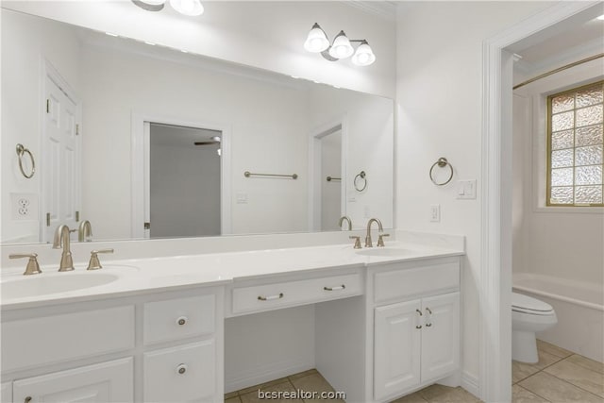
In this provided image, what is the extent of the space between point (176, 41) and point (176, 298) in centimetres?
129

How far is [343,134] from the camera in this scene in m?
2.02

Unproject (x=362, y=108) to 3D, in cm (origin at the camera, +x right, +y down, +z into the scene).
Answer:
(44, -67, 207)

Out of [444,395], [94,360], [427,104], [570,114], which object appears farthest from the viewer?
[570,114]

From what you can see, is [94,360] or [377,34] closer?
[94,360]

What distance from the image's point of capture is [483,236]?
5.29ft

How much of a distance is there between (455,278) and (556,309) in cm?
134

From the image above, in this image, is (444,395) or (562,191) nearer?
(444,395)

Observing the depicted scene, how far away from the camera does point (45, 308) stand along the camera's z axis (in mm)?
853

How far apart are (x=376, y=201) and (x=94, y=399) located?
181cm

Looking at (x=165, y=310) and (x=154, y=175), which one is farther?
(x=154, y=175)

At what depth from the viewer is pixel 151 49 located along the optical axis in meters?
1.47

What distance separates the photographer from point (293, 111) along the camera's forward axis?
184 centimetres

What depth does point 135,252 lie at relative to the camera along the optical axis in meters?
1.43

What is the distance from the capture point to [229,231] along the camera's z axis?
166 centimetres

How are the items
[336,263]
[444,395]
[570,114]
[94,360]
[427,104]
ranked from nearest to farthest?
1. [94,360]
2. [336,263]
3. [444,395]
4. [427,104]
5. [570,114]

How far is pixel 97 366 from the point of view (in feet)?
3.02

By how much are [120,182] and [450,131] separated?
1.90 m

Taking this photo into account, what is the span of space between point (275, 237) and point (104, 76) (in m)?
1.20

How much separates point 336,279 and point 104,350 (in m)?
0.93

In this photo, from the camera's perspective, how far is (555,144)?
113 inches

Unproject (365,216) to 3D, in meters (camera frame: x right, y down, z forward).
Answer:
(0.46, 0.11, 2.06)

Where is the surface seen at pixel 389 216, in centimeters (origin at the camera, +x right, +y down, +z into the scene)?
(66, 11, 216)
